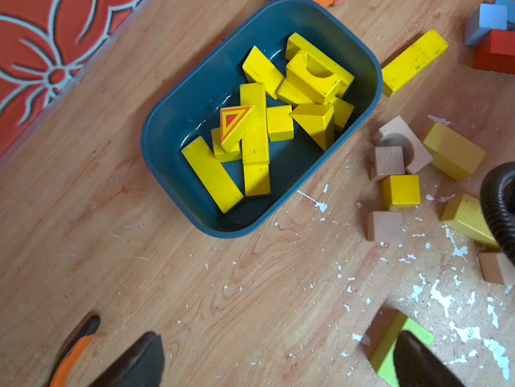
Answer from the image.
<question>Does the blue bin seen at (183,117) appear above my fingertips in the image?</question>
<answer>yes</answer>
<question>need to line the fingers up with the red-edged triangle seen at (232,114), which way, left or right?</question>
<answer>left</answer>
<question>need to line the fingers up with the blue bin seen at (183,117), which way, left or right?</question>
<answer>left</answer>
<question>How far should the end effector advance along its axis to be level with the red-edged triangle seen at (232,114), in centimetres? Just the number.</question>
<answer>22.7</answer>
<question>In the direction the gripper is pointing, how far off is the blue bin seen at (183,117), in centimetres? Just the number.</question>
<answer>26.6</answer>
